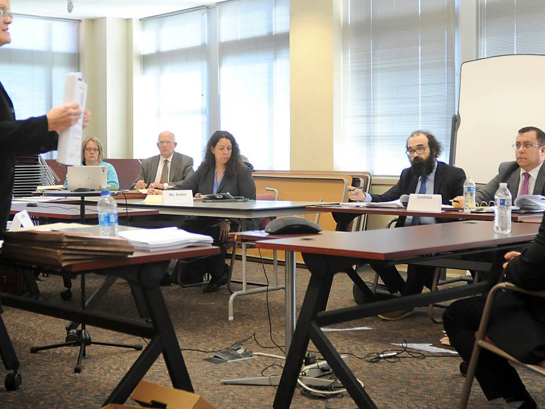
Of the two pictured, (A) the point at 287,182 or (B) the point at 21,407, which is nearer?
(B) the point at 21,407

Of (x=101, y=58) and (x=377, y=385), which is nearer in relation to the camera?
(x=377, y=385)

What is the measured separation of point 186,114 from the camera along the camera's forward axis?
9.61m

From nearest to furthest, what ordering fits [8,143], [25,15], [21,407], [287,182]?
1. [8,143]
2. [21,407]
3. [287,182]
4. [25,15]

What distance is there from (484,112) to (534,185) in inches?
54.6

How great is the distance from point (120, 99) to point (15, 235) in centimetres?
818

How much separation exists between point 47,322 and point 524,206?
295 centimetres

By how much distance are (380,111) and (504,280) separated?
517 centimetres

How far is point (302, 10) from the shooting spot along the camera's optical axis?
7.79 meters

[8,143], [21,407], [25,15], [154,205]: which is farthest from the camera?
[25,15]

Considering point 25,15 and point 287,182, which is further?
point 25,15

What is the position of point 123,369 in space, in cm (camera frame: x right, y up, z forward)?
(-71, -78, 351)

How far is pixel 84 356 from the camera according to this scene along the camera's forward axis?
3690mm

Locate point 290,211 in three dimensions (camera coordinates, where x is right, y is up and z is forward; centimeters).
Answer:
(10, -4, 439)

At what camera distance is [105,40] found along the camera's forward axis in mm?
9892

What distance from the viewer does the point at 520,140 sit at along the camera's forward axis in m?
4.73

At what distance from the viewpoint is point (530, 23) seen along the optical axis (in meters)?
6.37

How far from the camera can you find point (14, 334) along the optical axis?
4.23 metres

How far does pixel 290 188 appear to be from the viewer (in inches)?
297

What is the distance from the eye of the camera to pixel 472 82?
20.1 ft

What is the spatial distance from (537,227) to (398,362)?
0.93m

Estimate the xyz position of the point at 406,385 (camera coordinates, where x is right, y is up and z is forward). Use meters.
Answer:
(0.59, -0.79, 3.25)

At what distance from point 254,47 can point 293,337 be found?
6506mm
